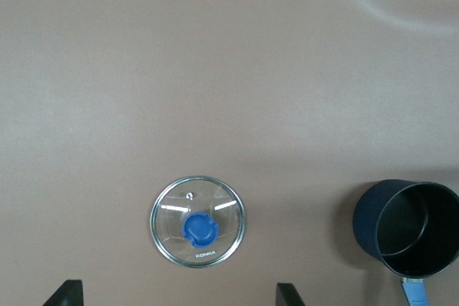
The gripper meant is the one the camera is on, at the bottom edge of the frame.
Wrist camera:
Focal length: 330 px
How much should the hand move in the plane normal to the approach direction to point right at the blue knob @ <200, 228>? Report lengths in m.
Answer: 0.010 m to the right, then 0.057 m down
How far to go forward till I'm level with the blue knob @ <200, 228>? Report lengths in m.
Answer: around 0.384 m
